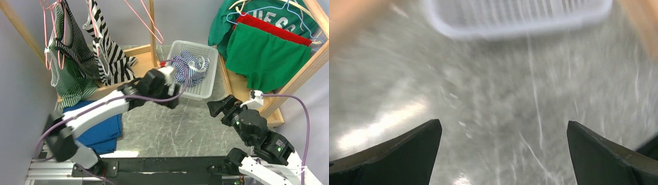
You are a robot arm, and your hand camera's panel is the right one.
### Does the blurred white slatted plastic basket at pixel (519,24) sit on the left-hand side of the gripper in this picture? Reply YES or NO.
NO.

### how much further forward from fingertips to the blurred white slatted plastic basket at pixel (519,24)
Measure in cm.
18.0 centimeters.

